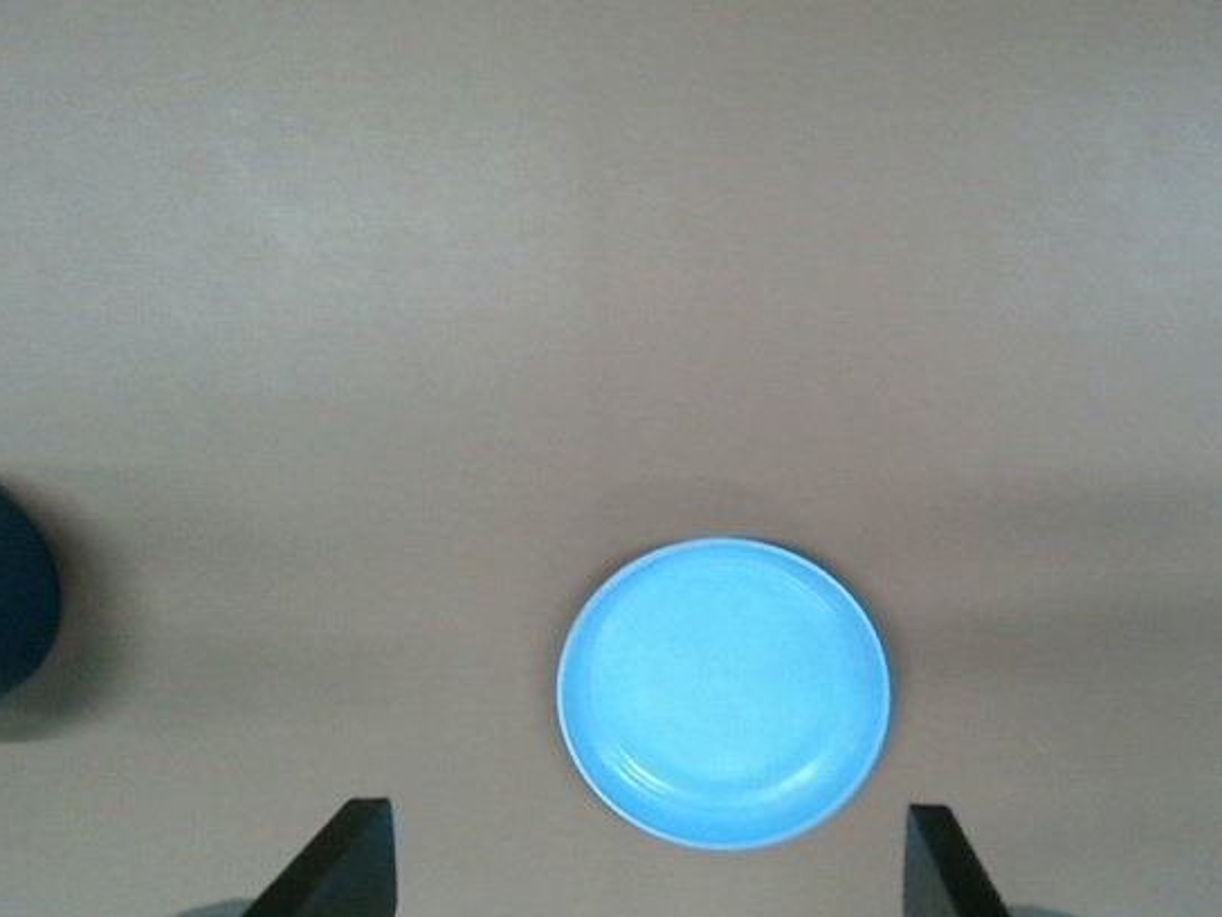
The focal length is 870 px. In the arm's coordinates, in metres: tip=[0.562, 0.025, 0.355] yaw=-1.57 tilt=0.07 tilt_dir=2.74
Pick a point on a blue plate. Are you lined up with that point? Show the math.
Blue plate: pixel (724, 693)
Spot straight below the gripper: (708, 498)
Gap right in the picture ≈ 0.009 m
Gap up in the picture ≈ -0.121 m
Picture right, in the arm's axes = (cos(yaw), sin(yaw)) = (cos(-1.57), sin(-1.57)) = (0.001, -1.000)
Picture up, in the arm's axes = (-sin(yaw), cos(yaw)) = (1.000, 0.001)
Move = gap right × picture right + gap up × picture up = 0.009 × (0.001, -1.000) + (-0.121) × (1.000, 0.001) = (-0.121, -0.009) m
Target = tip + move = (0.562, 0.025) + (-0.121, -0.009) = (0.441, 0.016) m
Length of the move = √((-0.121)² + (-0.009)²) = 0.121 m
Lined up (within 0.02 m)? 0.121 ≥ 0.02, so no
